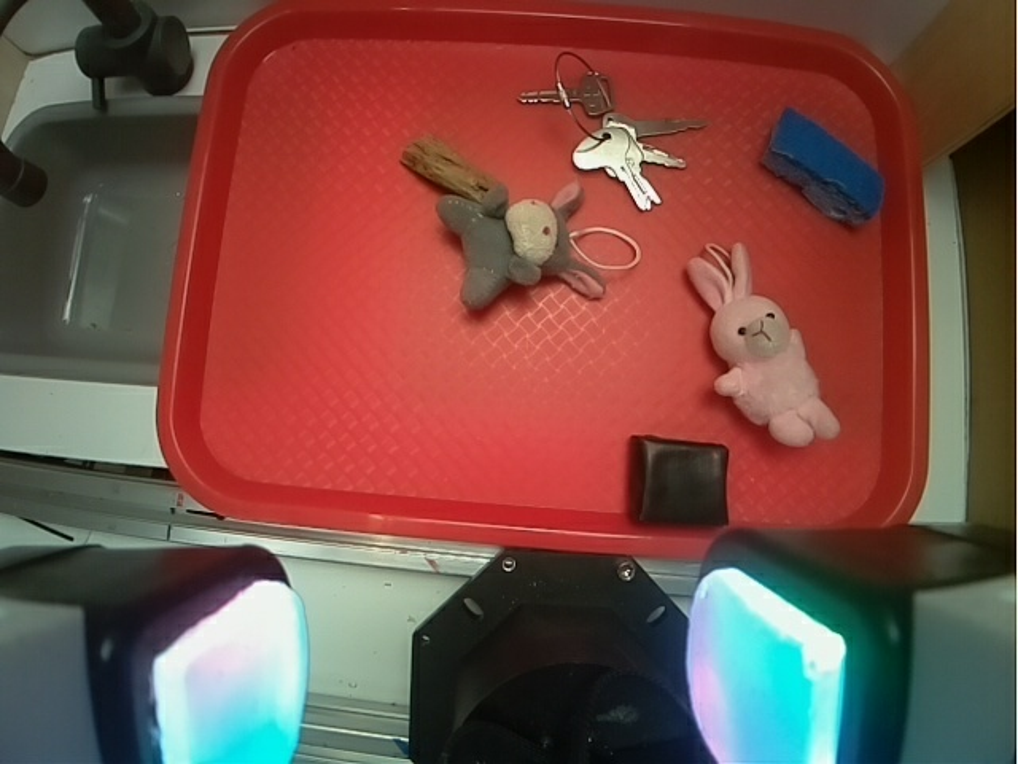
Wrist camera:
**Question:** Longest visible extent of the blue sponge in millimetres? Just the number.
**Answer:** 74

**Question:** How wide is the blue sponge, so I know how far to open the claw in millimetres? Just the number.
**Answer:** 35

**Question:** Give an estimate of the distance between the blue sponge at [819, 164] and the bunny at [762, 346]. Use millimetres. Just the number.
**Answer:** 113

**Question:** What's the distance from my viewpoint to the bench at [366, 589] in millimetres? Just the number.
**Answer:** 293

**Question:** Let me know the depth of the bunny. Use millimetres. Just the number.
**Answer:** 262

